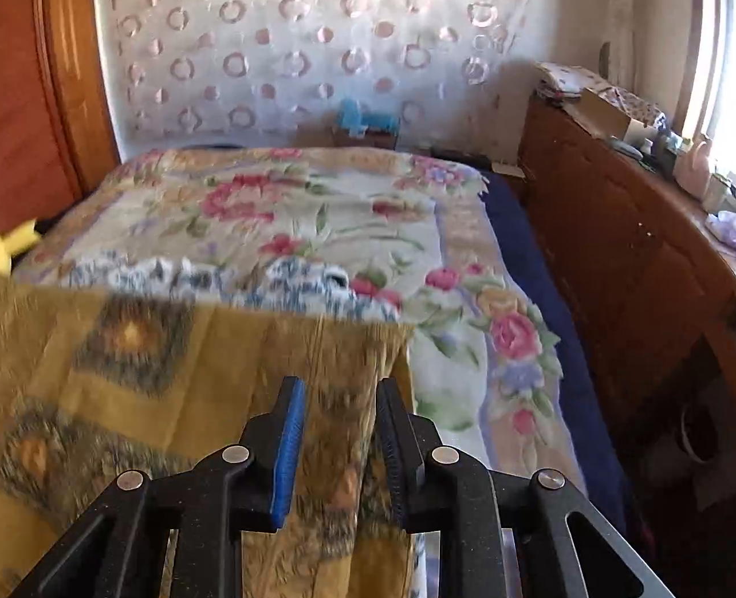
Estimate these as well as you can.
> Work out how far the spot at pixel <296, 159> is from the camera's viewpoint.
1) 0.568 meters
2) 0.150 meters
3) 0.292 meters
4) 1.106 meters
4) 1.106 meters
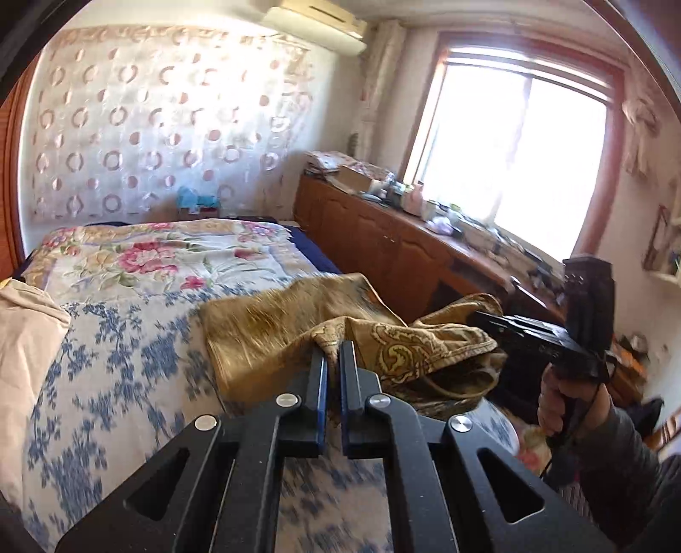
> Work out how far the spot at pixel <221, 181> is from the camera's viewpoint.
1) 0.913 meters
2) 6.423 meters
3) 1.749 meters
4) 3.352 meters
3) 1.749 meters
